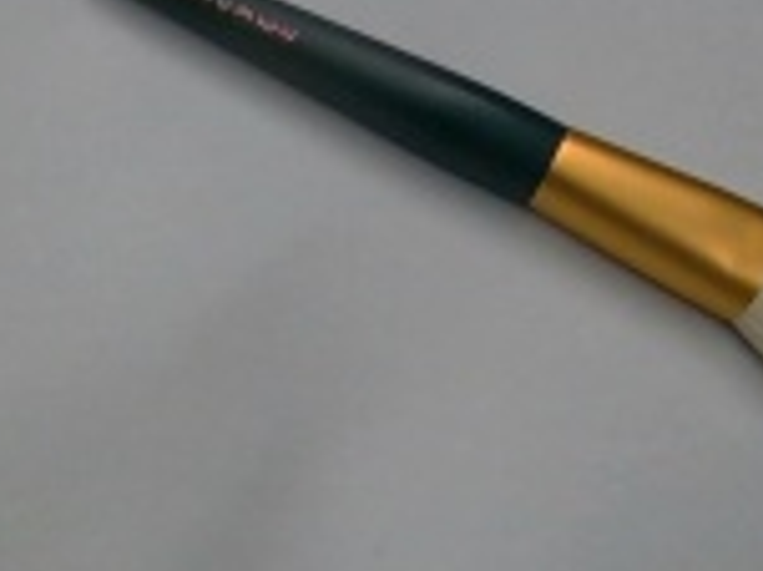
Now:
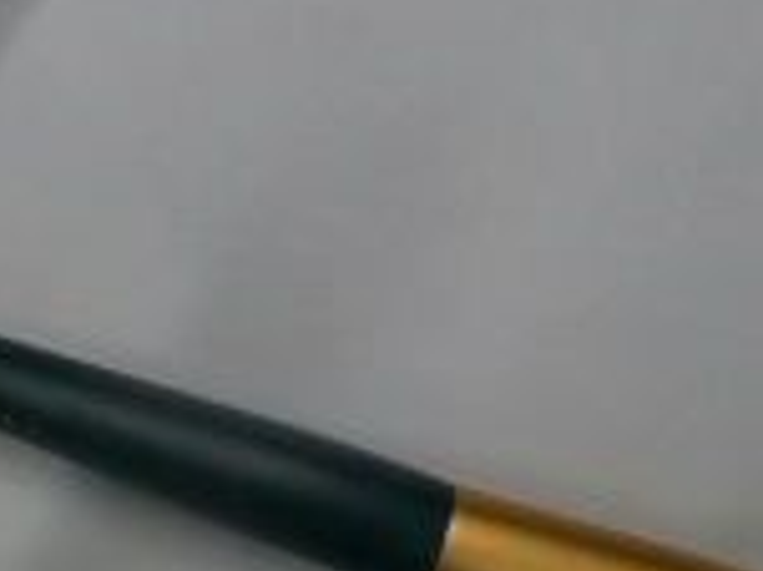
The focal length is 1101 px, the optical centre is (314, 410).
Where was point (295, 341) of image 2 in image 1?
[451, 65]
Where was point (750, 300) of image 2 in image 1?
[759, 103]
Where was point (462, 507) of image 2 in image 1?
[569, 144]
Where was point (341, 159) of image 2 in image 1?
out of view
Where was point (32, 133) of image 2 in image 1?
out of view
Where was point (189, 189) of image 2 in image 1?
out of view
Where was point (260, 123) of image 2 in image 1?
out of view
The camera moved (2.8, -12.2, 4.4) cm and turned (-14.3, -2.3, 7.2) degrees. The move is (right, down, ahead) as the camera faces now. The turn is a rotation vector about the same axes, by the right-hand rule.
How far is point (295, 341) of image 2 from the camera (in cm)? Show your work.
Match in image 1: (451, 65)
Lens distortion: small
With the camera's turn undone = (451, 65) rotated by (14.3, 2.3, -7.2) degrees = (447, -293)
Shift in y = -293 − 341 = -634 px
Pixels from centre = -293 − 410 = -703 px
Depth = (focal length × move down − pixels from centre × move ahead) ÷ shift = (1101 × (-12.2) − (-703) × 4.4) ÷ (-634) = (-13432.2 − (-3093.2)) ÷ (-634) = -10339 ÷ (-634) = 16.3 cm
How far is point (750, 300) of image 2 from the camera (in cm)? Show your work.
Match in image 1: (759, 103)
Lens distortion: small
With the camera's turn undone = (759, 103) rotated by (14.3, 2.3, -7.2) degrees = (802, -298)
Shift in y = -298 − 300 = -598 px
Pixels from centre = -298 − 410 = -708 px
Depth = (focal length × move down − pixels from centre × move ahead) ÷ shift = (1101 × (-12.2) − (-708) × 4.4) ÷ (-598) = (-13432.2 − (-3115.2)) ÷ (-598) = -10317 ÷ (-598) = 17.3 cm
